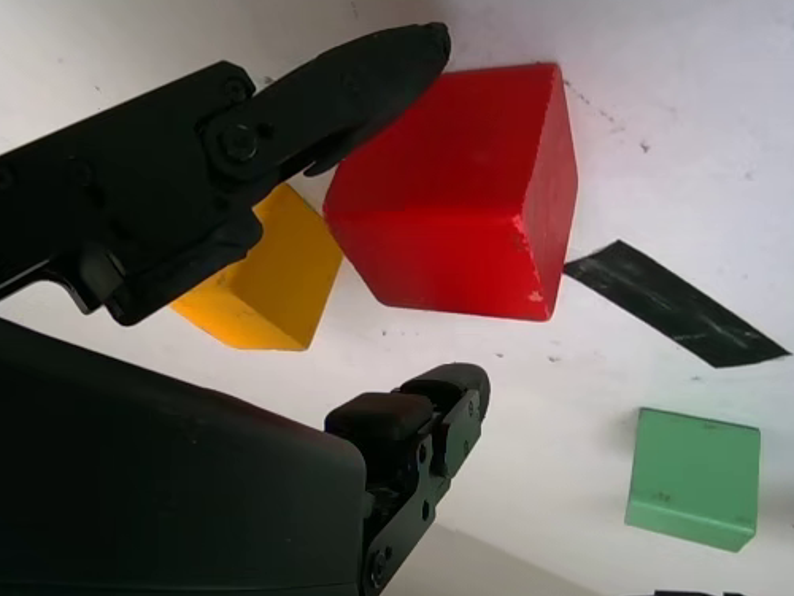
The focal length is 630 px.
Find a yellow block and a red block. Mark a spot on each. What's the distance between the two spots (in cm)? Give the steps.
Yellow block: pixel (272, 278), depth ≈ 22.2 cm
Red block: pixel (461, 191), depth ≈ 13.5 cm
Difference in the image plane ≈ 5.0 cm
Depth difference = 22.2 - 13.5 = 8.7 cm
Distance = √(difference in the image plane² + depth difference²) = √(5.0² + 8.7²) = 10.0 cm
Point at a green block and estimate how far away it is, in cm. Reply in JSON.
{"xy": [693, 479], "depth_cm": 27.2}
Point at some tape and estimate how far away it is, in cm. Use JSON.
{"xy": [675, 305], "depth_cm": 21.5}
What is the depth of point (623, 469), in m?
0.388
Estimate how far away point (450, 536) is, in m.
0.870
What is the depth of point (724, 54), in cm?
13.1
